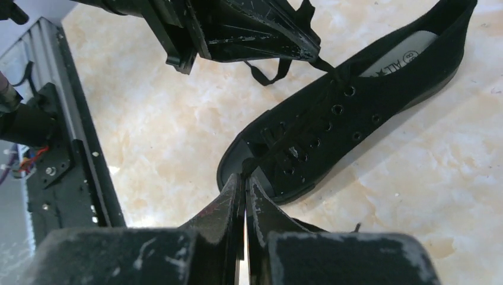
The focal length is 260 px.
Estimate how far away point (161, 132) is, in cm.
34.8
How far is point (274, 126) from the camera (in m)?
0.24
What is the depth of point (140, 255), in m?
0.03
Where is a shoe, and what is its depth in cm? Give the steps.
Position in the image: (287, 149)
Opposite edges: (330, 70), (375, 129)
Size in pixels = √((375 - 330)² + (129 - 70)²) = 74 px
Real size ≈ 6.1 cm
Distance from the camera = focal length · real size / size in pixels = 260 · 6.1 / 74 = 21.4 cm
